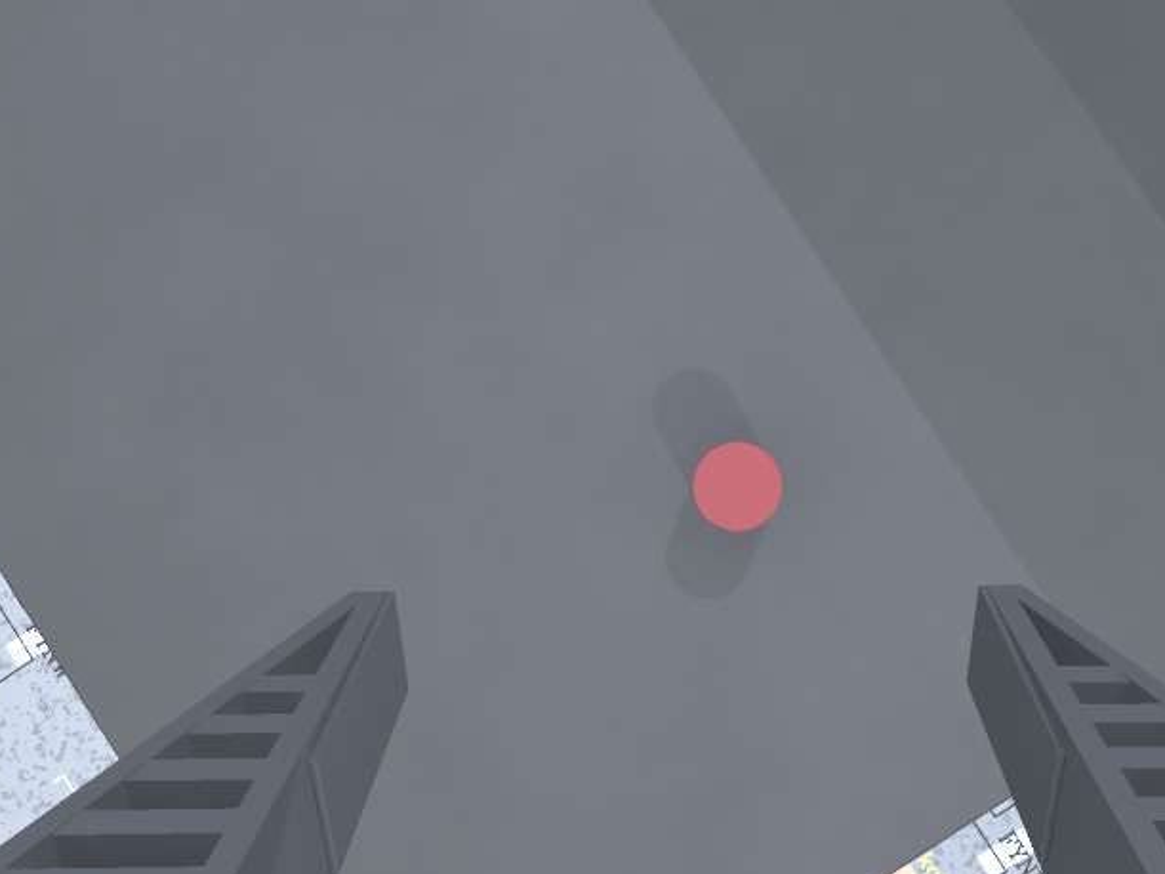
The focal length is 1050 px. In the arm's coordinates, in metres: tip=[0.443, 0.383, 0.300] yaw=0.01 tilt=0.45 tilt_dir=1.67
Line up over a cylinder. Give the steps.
Cylinder: pixel (736, 485)
Where the gripper would land: (716, 521)
Offset right in the image: about 0.007 m
Offset up in the image: about 0.013 m
Image right, in the arm's axes = (cos(yaw), sin(yaw)) = (cos(0.01), sin(0.01)) = (1.000, 0.010)
Image up, in the arm's axes = (-sin(yaw), cos(yaw)) = (-0.010, 1.000)
Move = offset right * image right + offset up * image up = 0.007 * (1.000, 0.010) + 0.013 * (-0.010, 1.000) = (0.007, 0.013) m
New position = tip + move = (0.443, 0.383) + (0.007, 0.013) = (0.450, 0.396) m
Distance to move = sqrt(0.007^2 + 0.013^2) = 0.015 m
Already lined up (within 0.02 m)? 0.015 < 0.02, so yes
